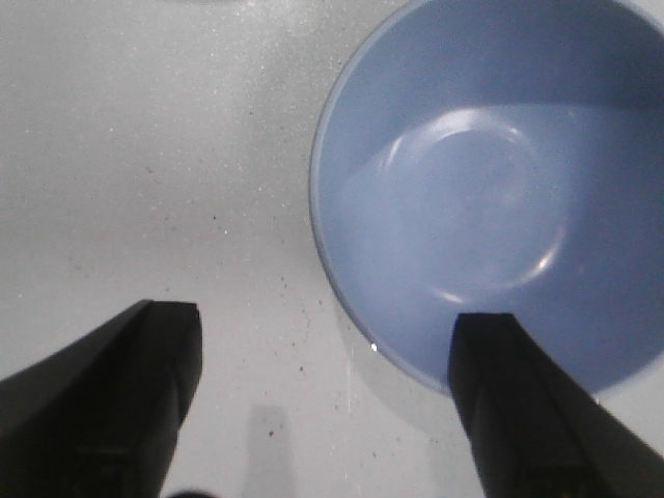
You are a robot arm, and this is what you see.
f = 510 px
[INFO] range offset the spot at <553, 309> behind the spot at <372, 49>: 0.033 meters
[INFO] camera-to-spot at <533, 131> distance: 0.218 meters
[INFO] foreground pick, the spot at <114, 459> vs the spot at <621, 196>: the spot at <114, 459>
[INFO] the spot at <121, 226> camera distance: 0.218 meters
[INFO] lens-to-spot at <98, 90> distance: 0.220 meters
